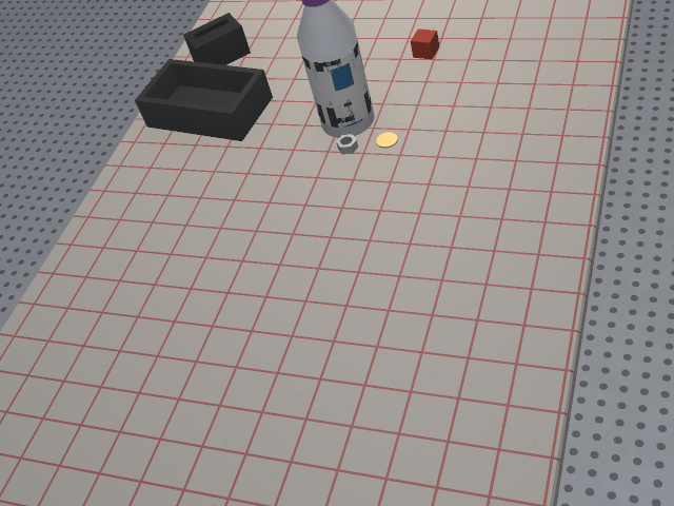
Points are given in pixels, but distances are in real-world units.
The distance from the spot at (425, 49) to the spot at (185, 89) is 28.6 cm.
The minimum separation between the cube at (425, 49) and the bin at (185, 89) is 16.6 cm.
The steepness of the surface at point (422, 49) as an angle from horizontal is 90°.
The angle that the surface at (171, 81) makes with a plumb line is 0°.
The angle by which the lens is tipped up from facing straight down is 44°.
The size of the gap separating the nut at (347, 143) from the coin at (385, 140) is 1.9 cm.
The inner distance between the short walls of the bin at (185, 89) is 11.4 cm.
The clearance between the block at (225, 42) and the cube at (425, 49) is 20.7 cm.
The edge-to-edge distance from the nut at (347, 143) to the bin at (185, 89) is 11.3 cm.
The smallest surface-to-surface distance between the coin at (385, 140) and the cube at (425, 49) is 12.6 cm.
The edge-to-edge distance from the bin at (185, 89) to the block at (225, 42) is 2.3 cm.
